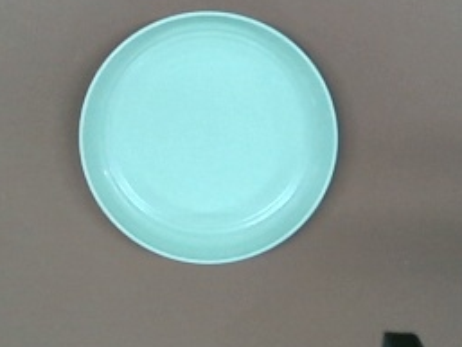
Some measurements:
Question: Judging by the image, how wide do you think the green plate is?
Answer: 20.1 cm.

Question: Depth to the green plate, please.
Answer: 55.6 cm.

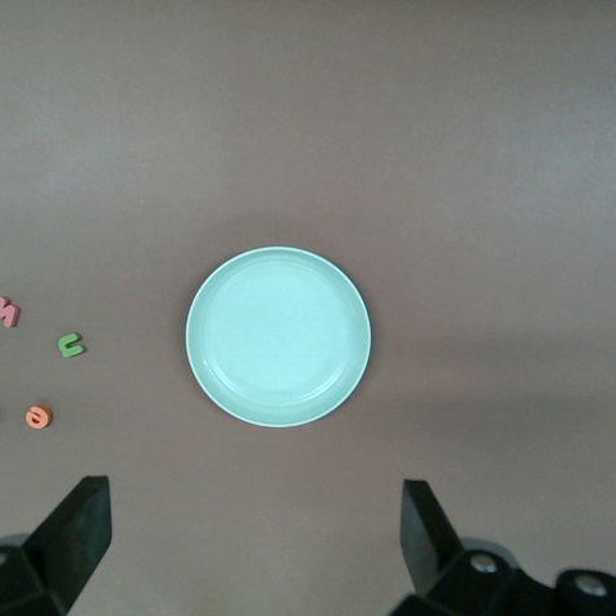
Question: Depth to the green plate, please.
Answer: 55.6 cm.

